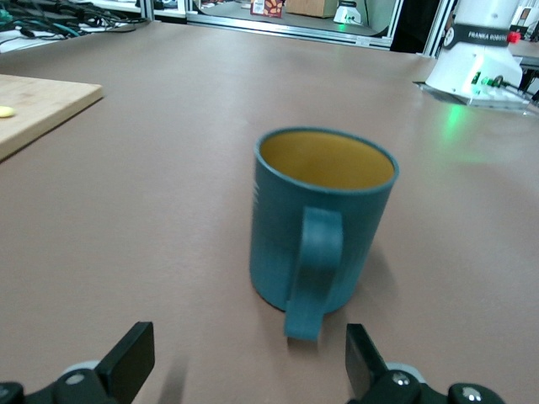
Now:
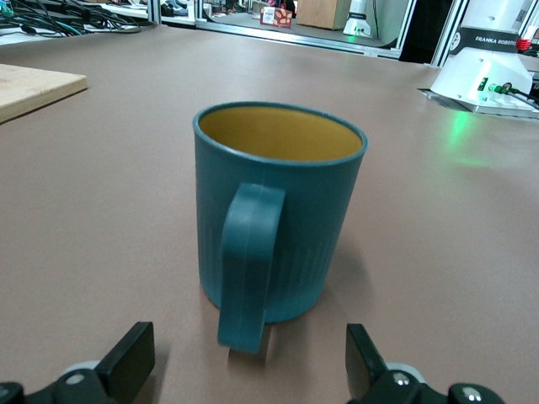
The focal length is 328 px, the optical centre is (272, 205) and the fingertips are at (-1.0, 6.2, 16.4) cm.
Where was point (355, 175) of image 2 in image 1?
[388, 195]
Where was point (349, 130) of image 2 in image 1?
[380, 153]
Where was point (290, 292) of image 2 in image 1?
[335, 289]
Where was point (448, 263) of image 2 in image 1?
[456, 256]
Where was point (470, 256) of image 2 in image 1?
[474, 248]
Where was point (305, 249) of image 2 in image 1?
[350, 255]
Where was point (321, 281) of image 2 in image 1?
[356, 278]
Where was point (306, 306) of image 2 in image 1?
[345, 300]
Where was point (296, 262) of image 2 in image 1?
[344, 265]
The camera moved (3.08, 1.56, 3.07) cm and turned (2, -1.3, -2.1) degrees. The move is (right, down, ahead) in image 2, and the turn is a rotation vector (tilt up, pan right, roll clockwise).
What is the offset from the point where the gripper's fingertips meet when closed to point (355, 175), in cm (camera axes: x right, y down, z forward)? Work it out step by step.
Same point in image 1: (388, 195)
Lens distortion: small
With the camera's turn undone = (388, 195) rotated by (-2, 1.3, 2.1) degrees = (396, 211)
Parallax in x = 396 - 355 = 41 px
Pixels from centre = 396 - 272 = 124 px
Depth = (focal length · move right - pixels from centre · move ahead) / parallax = (328 · 3.08 - 124 · 3.07) / 41 = (1010.24 - 380.68) / 41 = 629.56 / 41 = 15.4 cm
Right of the camera = (x - centre x) · depth / focal length = (355 - 272) · 15.4 / 328 = 3.9 cm
Down from the camera = (y - centre y) · depth / focal length = (175 - 205) · 15.4 / 328 = -1.4 cm
Offset = (right, down, depth) - fingertips = (3.9, -1.4, 15.4) - (-1.0, 6.2, 16.4) = (4.9, -7.6, -1.0) cm
Between the fingers? no
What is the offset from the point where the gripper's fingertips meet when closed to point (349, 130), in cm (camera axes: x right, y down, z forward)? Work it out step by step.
Same point in image 1: (380, 153)
Lens distortion: small
With the camera's turn undone = (380, 153) rotated by (-2, 1.3, 2.1) degrees = (389, 168)
Parallax in x = 389 - 349 = 40 px
Pixels from centre = 389 - 272 = 117 px
Depth = (focal length · move right - pixels from centre · move ahead) / parallax = (328 · 3.08 - 117 · 3.07) / 40 = (1010.24 - 359.19) / 40 = 651.05 / 40 = 16.3 cm
Right of the camera = (x - centre x) · depth / focal length = (349 - 272) · 16.3 / 328 = 3.8 cm
Down from the camera = (y - centre y) · depth / focal length = (130 - 205) · 16.3 / 328 = -3.7 cm
Offset = (right, down, depth) - fingertips = (3.8, -3.7, 16.3) - (-1.0, 6.2, 16.4) = (4.8, -9.9, -0.1) cm
Between the fingers? no
